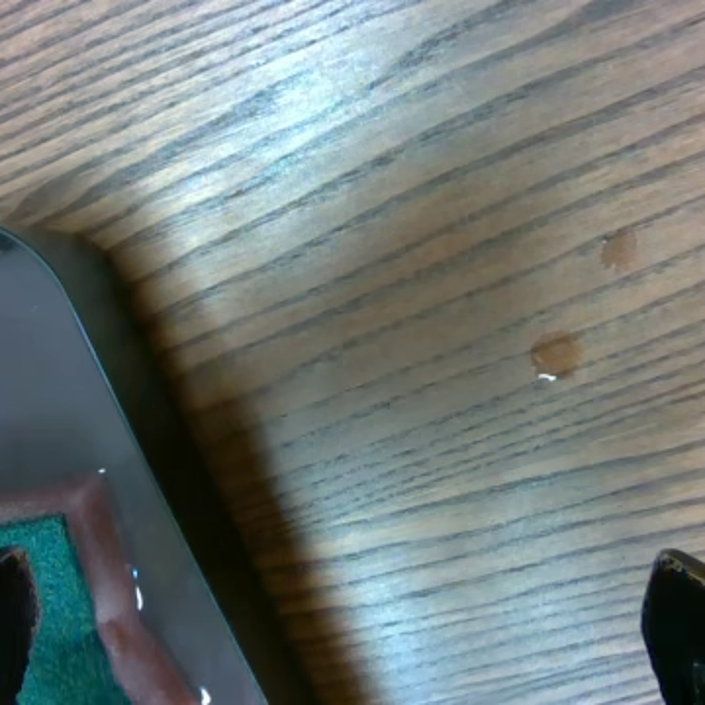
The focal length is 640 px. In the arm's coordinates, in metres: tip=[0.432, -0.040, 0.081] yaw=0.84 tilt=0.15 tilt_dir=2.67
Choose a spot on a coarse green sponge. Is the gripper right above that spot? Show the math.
Coarse green sponge: at (71, 668)
Going straight down, the gripper lands at: (350, 391)
Offset right in the image ≈ -0.076 m
Offset up in the image ≈ -0.073 m
Image right, in the arm's axes = (cos(yaw), sin(yaw)) = (cos(0.84), sin(0.84)) = (0.667, 0.745)
Image up, in the arm's axes = (-sin(yaw), cos(yaw)) = (-0.745, 0.667)
Move = offset right × image right + offset up × image up = -0.076 × (0.667, 0.745) + (-0.073) × (-0.745, 0.667) = (0.004, -0.105) m
Goal = tip + move = (0.432, -0.040) + (0.004, -0.105) = (0.436, -0.145) m
Distance to move = √(0.004² + (-0.105)²) = 0.105 m
Lined up (within 0.02 m)? 0.105 ≥ 0.02, so no
